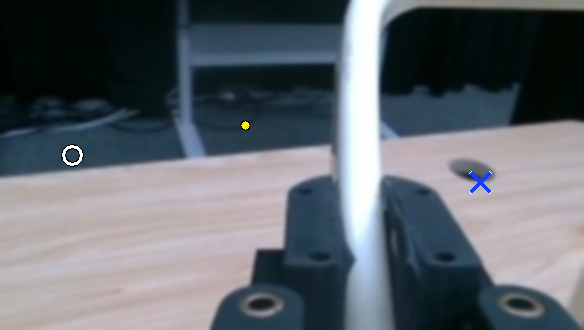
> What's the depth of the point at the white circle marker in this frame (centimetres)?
173.3 cm.
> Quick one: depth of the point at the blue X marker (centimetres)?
55.1 cm.
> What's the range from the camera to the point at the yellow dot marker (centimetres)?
200.0 cm.
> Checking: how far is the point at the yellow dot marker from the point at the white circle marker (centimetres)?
61.0 cm.
